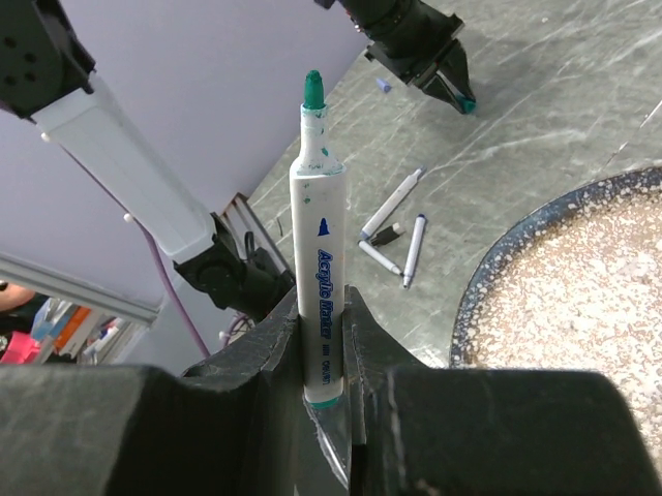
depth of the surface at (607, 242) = 305 millimeters
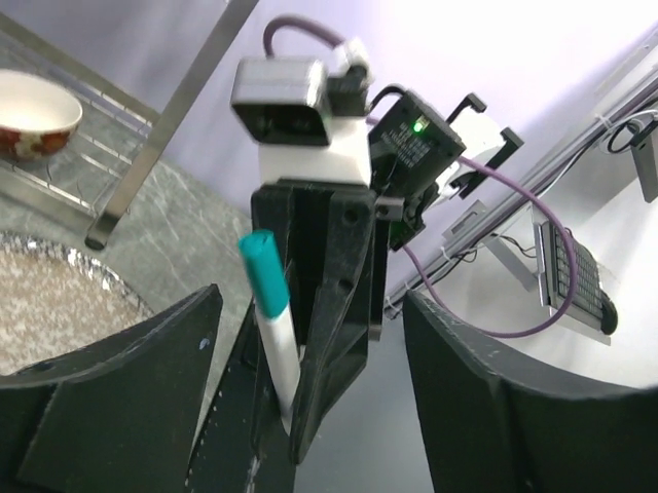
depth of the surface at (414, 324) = 129 millimeters
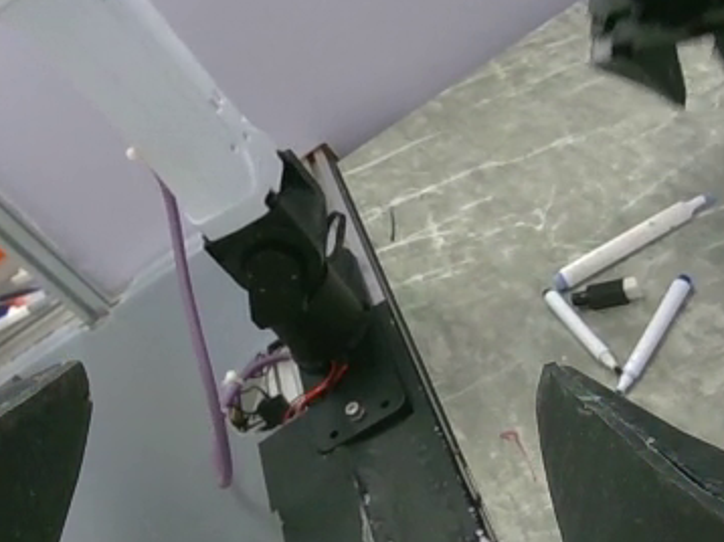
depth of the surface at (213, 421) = 603 millimeters
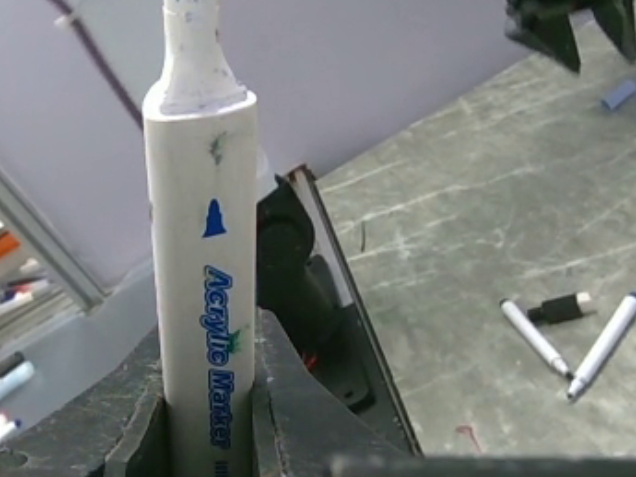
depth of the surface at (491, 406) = 475 millimeters
